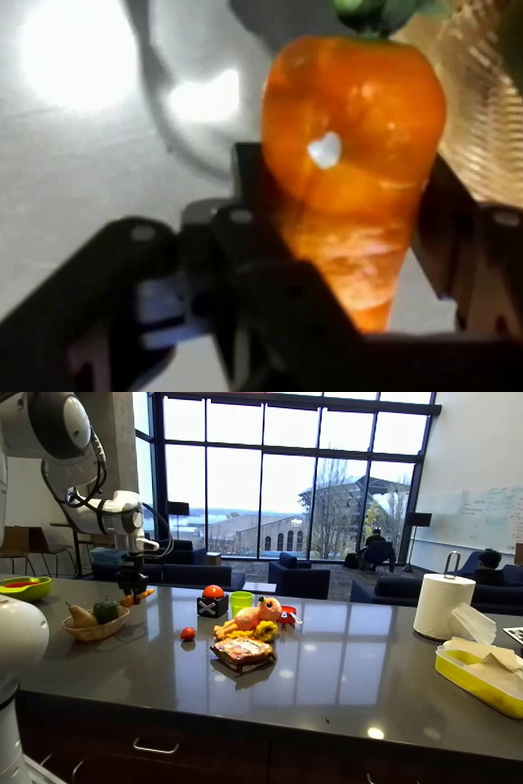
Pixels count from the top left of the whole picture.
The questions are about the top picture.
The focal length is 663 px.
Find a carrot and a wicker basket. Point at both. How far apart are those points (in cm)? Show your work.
Carrot: at (352, 143), depth ≈ 13.3 cm
Wicker basket: at (520, 156), depth ≈ 23.9 cm
Offset across the image ≈ 8.2 cm
Depth offset = 23.9 - 13.3 = 10.6 cm
Total distance = √(offset across the image² + depth offset²) = √(8.2² + 10.6²) = 13.4 cm
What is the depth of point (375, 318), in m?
0.15
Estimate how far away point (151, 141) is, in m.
0.28
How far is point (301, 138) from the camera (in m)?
0.14
